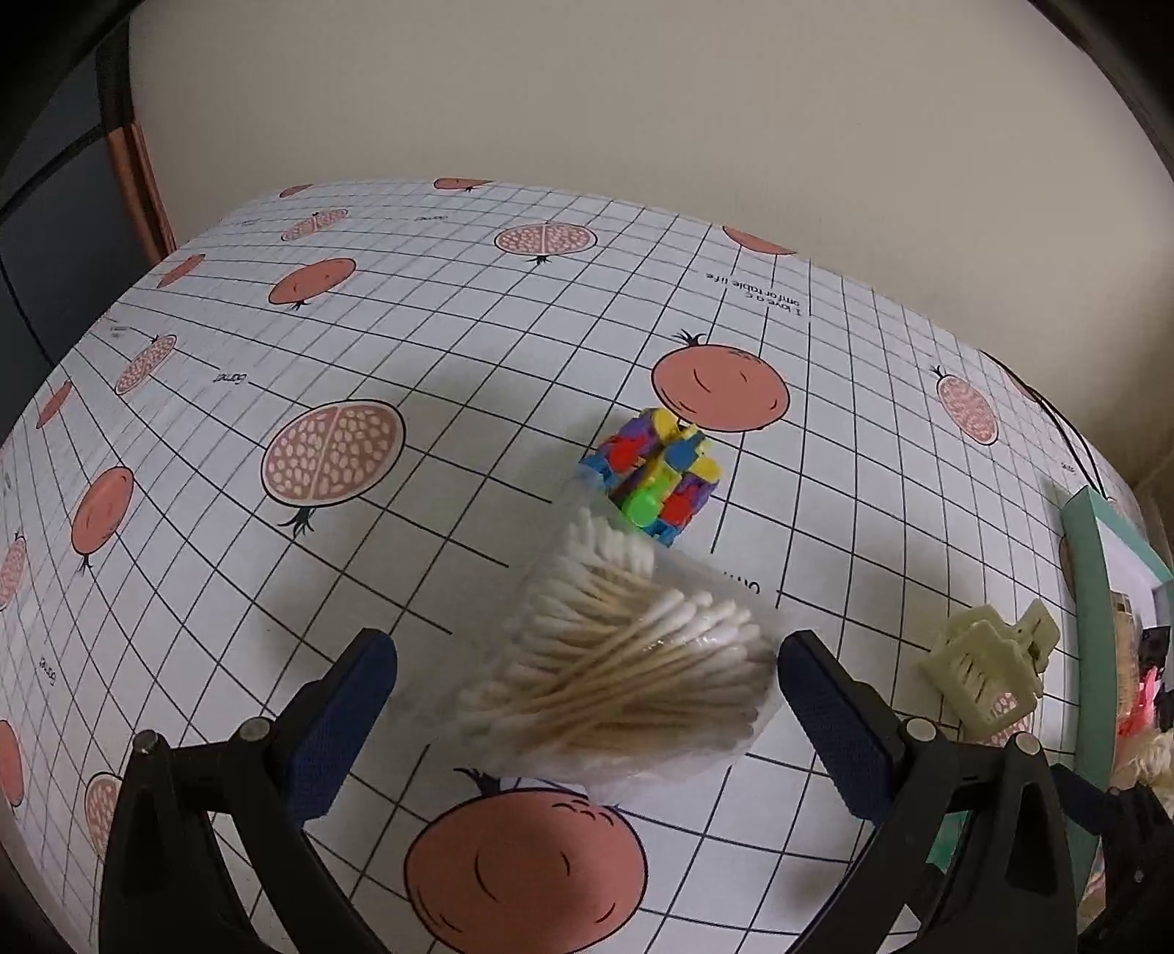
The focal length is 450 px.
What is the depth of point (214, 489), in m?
0.159
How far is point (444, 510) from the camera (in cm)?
16.1
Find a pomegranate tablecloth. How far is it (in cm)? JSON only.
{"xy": [293, 323], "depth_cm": 22.5}
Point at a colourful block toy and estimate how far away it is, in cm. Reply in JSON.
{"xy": [656, 470], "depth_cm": 13.5}
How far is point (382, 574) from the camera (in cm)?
14.5
